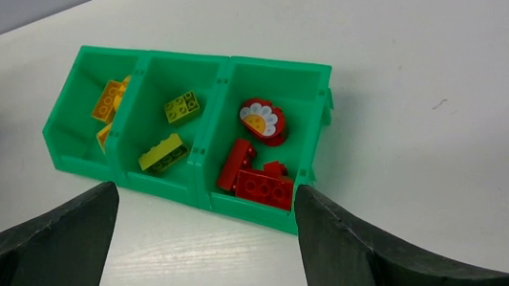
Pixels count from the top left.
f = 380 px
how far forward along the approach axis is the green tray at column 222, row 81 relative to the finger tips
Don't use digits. twenty-six centimetres
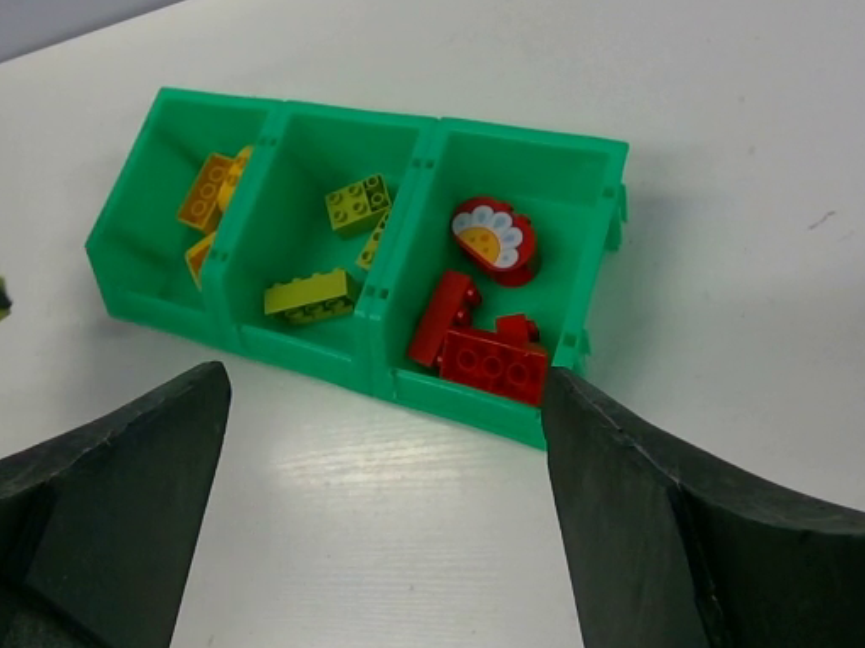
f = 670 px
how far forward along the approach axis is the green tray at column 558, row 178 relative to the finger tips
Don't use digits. twenty-five centimetres
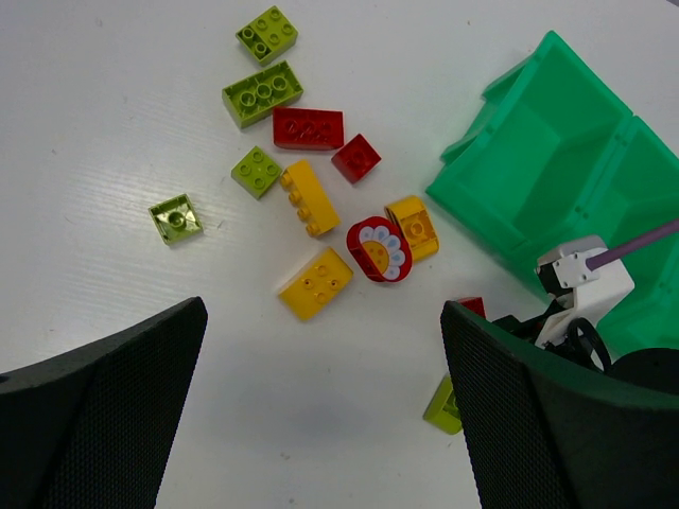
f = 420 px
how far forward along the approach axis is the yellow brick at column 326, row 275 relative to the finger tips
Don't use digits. thirteen centimetres
